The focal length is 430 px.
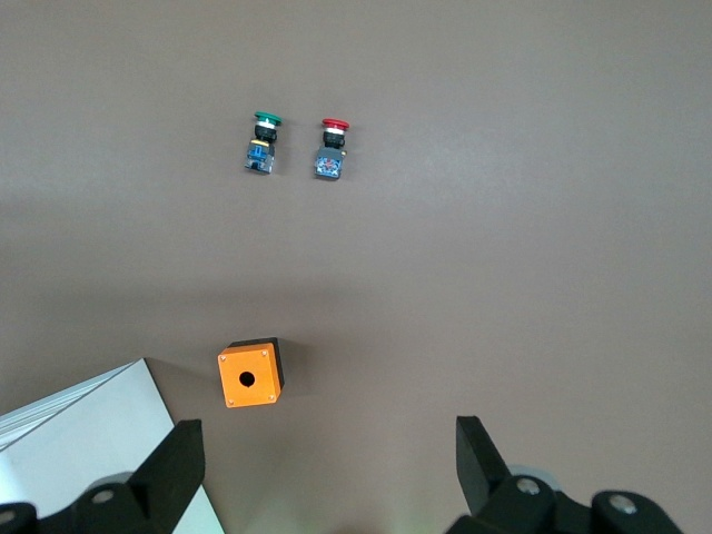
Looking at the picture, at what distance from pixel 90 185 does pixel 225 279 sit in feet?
0.792

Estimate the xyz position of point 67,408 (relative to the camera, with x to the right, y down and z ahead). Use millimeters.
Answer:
(-328, 158, 480)

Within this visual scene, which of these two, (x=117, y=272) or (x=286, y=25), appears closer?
(x=286, y=25)

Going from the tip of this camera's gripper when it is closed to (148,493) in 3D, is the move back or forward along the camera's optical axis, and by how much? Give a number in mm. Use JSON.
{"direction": "back", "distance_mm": 50}

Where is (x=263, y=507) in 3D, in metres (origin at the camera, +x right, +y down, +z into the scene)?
(-0.155, 0.387, 0.692)

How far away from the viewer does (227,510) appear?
694mm

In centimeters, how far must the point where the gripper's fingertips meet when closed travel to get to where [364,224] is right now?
48.3

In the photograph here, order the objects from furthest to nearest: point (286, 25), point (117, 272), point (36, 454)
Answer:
1. point (117, 272)
2. point (286, 25)
3. point (36, 454)

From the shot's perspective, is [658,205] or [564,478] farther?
[564,478]

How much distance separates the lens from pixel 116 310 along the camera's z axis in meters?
0.654

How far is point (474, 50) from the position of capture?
59.5 centimetres

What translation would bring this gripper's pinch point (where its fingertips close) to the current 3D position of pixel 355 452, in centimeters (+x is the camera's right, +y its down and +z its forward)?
(0.6, 22.9, 51.2)

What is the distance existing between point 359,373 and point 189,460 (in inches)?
20.98

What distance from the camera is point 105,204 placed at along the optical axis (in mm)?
634

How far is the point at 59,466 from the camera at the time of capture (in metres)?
0.442

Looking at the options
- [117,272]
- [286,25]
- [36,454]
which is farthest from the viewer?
[117,272]

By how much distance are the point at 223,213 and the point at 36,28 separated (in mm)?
364

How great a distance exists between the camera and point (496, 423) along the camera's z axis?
2.177 ft

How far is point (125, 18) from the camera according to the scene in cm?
59.9

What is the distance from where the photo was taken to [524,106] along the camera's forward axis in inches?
23.74

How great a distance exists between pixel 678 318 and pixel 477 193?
1.168ft

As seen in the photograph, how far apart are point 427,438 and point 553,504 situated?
2.008ft

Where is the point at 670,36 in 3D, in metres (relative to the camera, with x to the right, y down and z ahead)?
(0.427, -0.319, 0.586)

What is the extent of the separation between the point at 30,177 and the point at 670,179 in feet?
3.057

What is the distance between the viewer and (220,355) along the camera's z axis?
59.7 cm

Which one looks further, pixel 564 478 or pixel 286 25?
pixel 564 478

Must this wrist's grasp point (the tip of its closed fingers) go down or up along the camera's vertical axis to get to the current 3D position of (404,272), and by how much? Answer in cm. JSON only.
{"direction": "up", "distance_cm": 5.5}
